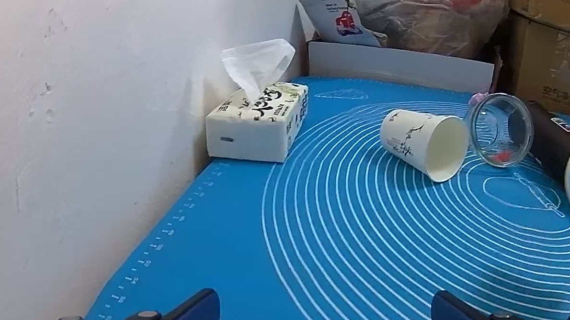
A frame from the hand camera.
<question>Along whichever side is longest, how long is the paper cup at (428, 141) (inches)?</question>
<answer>3.7 inches, roughly.</answer>
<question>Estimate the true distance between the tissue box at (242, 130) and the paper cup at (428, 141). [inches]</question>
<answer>Close to 7.5 inches.</answer>
